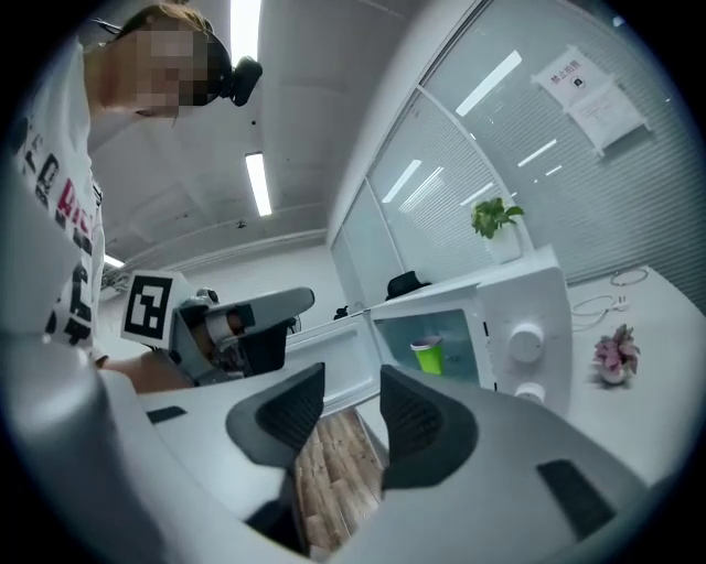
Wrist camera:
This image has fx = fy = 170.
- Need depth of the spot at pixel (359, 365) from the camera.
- 0.450 metres
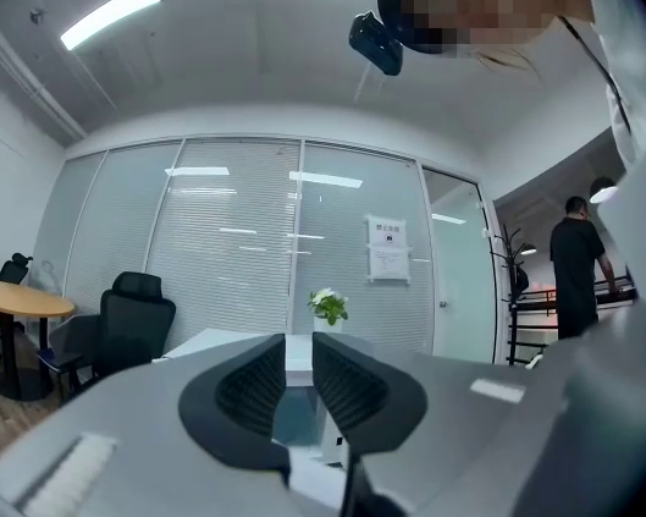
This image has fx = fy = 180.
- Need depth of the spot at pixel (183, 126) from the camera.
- 1.202 metres
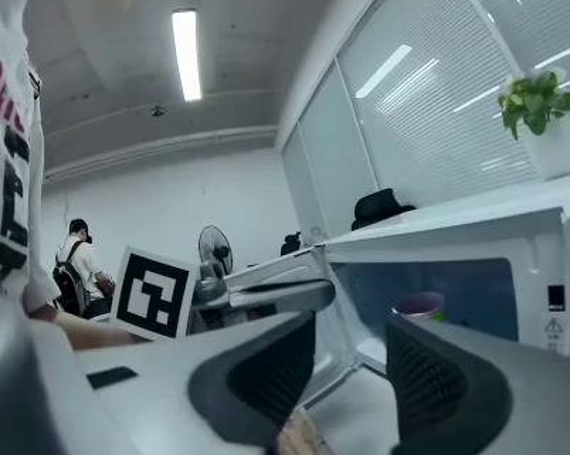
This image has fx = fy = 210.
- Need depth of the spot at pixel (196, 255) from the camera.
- 3.359 metres
